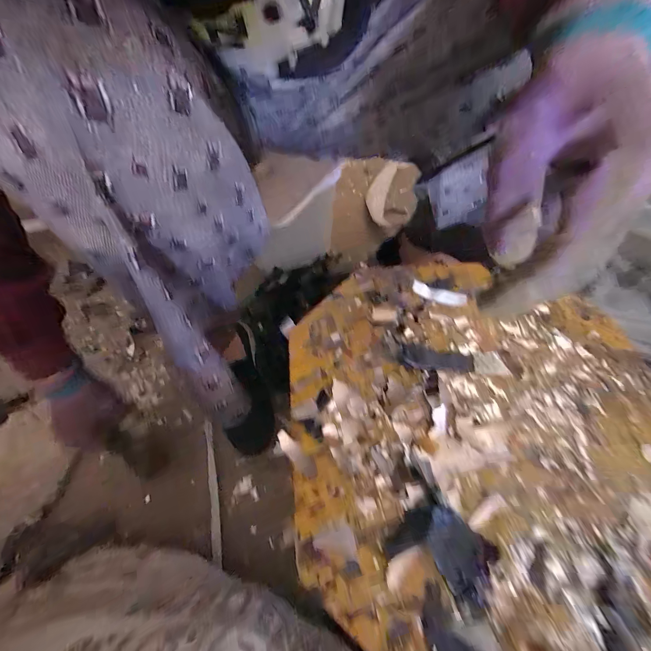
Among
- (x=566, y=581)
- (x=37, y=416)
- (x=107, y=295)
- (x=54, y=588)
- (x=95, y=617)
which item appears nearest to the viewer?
(x=566, y=581)

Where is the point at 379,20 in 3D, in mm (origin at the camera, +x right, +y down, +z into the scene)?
(57, -326, 310)

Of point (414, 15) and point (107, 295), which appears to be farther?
point (107, 295)

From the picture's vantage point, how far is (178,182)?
160 millimetres

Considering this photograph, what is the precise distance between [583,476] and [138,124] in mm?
386

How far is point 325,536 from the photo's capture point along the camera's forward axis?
0.213 meters

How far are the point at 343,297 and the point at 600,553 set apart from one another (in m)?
0.295

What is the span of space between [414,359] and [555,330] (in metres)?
0.168

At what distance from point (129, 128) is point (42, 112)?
0.096 feet

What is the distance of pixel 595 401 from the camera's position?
0.273 metres

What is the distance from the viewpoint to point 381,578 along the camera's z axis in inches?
7.96

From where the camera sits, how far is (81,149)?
126 mm

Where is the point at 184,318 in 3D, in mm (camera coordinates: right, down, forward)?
(-97, -5, 200)

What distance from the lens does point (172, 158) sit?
152mm

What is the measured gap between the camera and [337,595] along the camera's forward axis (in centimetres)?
19.6

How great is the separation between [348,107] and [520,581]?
500 mm

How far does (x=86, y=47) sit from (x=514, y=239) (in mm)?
206

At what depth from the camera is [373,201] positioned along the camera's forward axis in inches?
33.36

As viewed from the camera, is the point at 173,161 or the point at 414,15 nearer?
the point at 173,161

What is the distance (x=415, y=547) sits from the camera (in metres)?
0.210

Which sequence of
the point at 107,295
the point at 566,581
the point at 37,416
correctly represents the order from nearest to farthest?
the point at 566,581 → the point at 37,416 → the point at 107,295

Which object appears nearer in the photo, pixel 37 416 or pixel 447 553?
pixel 447 553

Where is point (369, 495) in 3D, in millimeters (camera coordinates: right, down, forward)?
(35, 134, 228)
